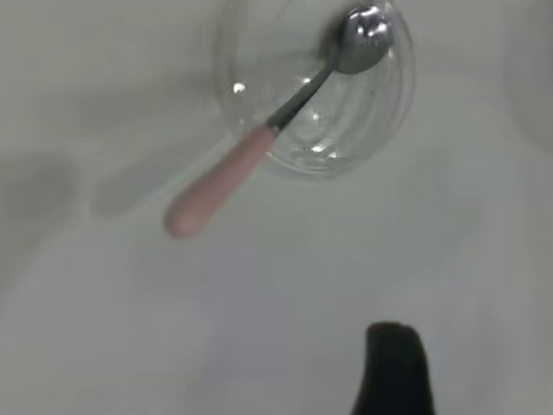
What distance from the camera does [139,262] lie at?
318 mm

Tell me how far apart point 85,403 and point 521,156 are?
9.62 inches

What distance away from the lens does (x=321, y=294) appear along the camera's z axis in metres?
0.37

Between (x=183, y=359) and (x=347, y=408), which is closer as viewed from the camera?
(x=183, y=359)

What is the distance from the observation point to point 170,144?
1.053 feet

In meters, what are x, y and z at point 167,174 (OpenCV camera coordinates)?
(-0.041, -0.012, 0.321)

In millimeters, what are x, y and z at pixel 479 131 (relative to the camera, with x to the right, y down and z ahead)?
(98, -37, 410)

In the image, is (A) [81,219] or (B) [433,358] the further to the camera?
(B) [433,358]

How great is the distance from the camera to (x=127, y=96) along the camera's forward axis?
0.31m

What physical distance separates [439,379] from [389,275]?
63mm

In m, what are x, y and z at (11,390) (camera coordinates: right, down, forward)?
(-0.089, 0.062, 0.295)

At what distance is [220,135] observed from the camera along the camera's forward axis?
333mm

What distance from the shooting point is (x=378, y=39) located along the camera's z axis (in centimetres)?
37.0

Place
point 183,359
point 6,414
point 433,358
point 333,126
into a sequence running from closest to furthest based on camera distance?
1. point 6,414
2. point 183,359
3. point 333,126
4. point 433,358

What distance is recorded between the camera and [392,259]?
1.268ft

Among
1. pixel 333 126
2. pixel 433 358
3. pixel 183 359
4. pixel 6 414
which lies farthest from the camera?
pixel 433 358

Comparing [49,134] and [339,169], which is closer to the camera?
[49,134]

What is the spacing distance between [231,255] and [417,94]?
0.386 feet

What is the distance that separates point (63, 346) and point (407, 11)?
205 millimetres

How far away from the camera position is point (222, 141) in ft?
1.09

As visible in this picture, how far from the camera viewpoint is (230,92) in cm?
33.4

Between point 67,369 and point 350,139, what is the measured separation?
150 mm

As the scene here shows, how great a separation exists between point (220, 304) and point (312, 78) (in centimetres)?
10.0
